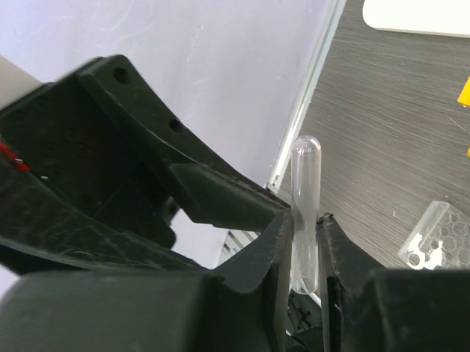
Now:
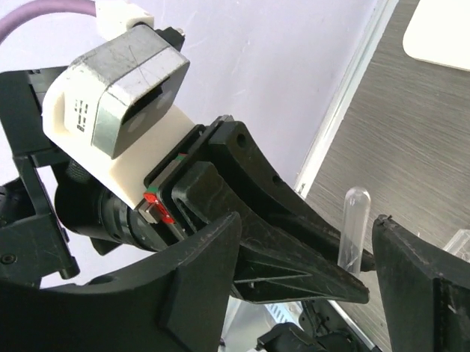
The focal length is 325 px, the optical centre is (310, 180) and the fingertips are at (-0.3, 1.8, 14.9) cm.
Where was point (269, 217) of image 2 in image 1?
[169, 168]
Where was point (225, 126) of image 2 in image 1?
[103, 61]
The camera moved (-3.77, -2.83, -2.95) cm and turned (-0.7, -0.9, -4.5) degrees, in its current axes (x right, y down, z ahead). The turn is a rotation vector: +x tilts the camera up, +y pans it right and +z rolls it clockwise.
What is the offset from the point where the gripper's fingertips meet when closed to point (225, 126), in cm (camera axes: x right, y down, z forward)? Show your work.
Match in image 1: (103, 61)
Lens distortion: small
Corrected for the turn = (103, 61) rotated by (0.7, 0.9, 4.5) degrees = (119, 42)
Shift in x = 119 − 225 = -106 px
Pixels from centre = 119 − 310 = -191 px
Depth = (focal length × move right − pixels from centre × move ahead) ÷ shift = (325 × (-3.77) − (-191) × (-2.95)) ÷ (-106) = (-1225.25 − 563.45) ÷ (-106) = -1788.7 ÷ (-106) = 16.9 cm
Right of the camera = (x − centre x) × depth ÷ focal length = (225 − 310) × 16.9 ÷ 325 = -4.4 cm
Down from the camera = (y − centre y) × depth ÷ focal length = (126 − 180) × 16.9 ÷ 325 = -2.8 cm
Offset = (right, down, depth) − fingertips = (-4.4, -2.8, 16.9) − (-0.3, 1.8, 14.9) = (-4.1, -4.6, 2.0) cm
Between the fingers? no
